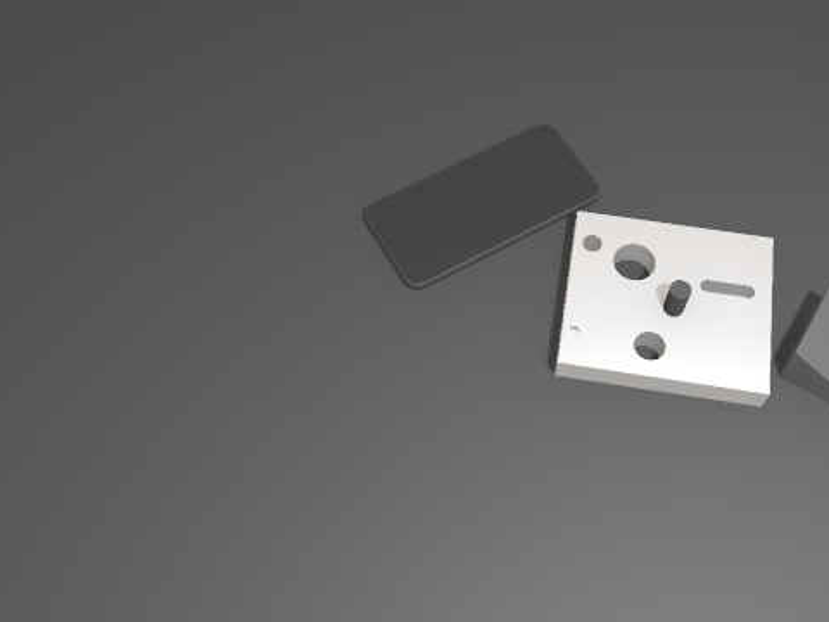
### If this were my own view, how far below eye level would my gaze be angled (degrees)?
62

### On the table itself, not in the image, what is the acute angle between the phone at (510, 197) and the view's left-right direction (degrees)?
29

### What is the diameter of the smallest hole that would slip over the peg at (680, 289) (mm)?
14

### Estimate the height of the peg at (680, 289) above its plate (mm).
25

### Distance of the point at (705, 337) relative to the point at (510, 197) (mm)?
171

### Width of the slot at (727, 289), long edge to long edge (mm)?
10

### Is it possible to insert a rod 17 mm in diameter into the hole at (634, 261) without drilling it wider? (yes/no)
Yes

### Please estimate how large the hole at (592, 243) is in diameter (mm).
13

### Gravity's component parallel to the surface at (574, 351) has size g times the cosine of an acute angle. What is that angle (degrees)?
90

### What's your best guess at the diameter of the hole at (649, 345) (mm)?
20

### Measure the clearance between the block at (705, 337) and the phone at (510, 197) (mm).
9

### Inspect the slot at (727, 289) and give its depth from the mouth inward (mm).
14

